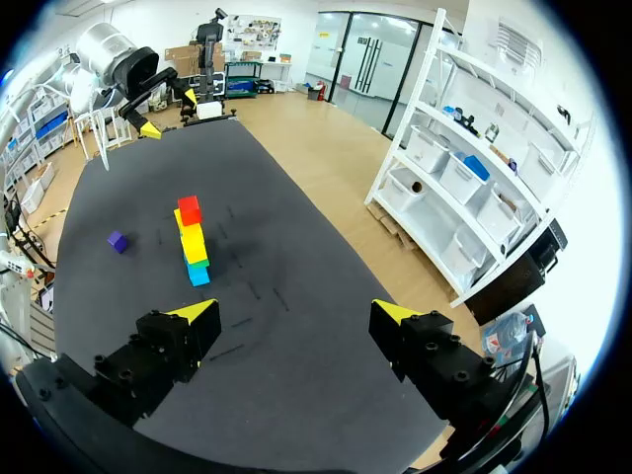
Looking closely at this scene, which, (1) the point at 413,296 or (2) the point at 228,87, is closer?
(1) the point at 413,296

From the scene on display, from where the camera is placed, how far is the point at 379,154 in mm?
2382

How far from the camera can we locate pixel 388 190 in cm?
148.3

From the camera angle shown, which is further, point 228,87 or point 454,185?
point 228,87

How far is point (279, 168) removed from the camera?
0.567 m

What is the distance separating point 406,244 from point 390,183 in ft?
1.546

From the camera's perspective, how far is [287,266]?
1.221 ft

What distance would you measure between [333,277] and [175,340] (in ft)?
1.106

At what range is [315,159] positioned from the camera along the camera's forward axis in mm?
1980

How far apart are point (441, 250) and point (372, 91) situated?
8.957 feet

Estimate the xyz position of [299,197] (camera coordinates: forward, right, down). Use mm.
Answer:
(499, -7, -77)

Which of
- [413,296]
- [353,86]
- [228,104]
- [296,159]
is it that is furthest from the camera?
[353,86]

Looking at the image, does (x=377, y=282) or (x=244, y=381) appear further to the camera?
(x=377, y=282)

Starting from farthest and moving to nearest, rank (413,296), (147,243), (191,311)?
(413,296), (147,243), (191,311)

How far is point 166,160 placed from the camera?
51.5 centimetres

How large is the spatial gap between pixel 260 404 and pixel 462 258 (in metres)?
1.409

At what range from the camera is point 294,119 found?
2563mm

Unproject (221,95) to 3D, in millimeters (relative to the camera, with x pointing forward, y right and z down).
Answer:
(2171, -1059, -1765)

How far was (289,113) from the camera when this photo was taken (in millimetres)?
2710

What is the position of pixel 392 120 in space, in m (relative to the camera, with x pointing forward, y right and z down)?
(2.696, 1.387, -1.685)

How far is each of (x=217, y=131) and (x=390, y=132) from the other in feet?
9.833

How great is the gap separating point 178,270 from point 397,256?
4.590 ft

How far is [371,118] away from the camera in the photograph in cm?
295.7
